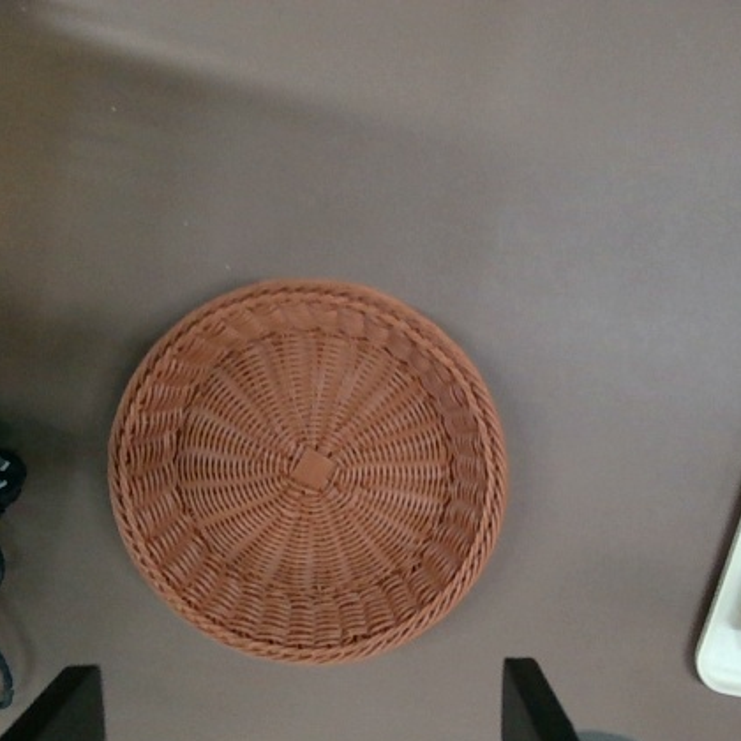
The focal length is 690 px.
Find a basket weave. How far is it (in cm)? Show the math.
Position in the image: (309, 463)
Endpoints: (110, 471), (505, 471)
Apparent size = 505 − 110 = 395 px
Real size ≈ 29.0 cm
Depth = focal length × real size ÷ apparent size = 690 × 29.0 ÷ 395 = 50.7 cm
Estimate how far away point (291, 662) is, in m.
0.532
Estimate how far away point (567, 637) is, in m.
0.594
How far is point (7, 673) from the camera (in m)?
0.581
